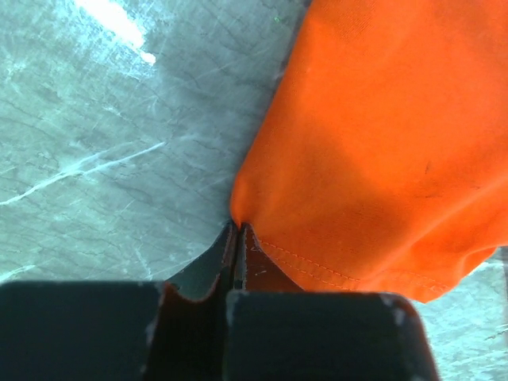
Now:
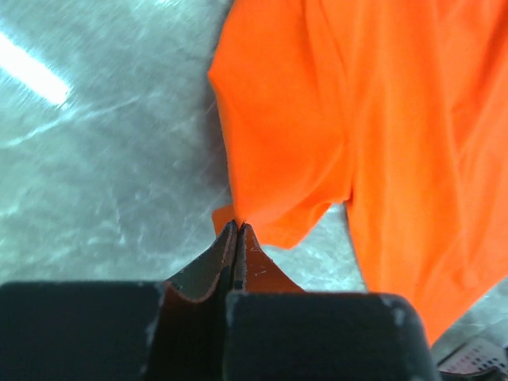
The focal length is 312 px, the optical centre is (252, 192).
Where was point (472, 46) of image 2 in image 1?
out of view
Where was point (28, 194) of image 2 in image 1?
[42, 252]
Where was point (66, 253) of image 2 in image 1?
hidden
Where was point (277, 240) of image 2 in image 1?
hidden
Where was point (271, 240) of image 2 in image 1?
hidden
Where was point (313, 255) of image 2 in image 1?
hidden
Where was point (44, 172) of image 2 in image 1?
[55, 231]
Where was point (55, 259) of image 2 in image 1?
hidden
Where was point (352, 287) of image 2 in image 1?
[454, 352]
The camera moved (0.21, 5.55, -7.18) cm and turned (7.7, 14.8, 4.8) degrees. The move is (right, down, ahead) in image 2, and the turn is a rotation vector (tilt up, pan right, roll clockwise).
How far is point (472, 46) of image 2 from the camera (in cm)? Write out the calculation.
Same point in image 1: out of view, so can't triangulate
Depth by eye ≈ 24.5 cm
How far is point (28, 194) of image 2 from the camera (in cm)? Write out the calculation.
Same point in image 1: (42, 252)
Lens distortion: small
Without the rotation = (42, 252) rotated by (-7.7, -14.8, -4.8) degrees = (-109, 347)
Shift in y = 347 - 194 = 153 px
Pixels from centre = 347 - 192 = 155 px
Depth = (focal length × move down - pixels from centre × move ahead) / shift = (312 × 5.55 - 155 × (-7.18)) / 153 = (1731.6 - (-1112.9)) / 153 = 2844.5 / 153 = 18.6 cm
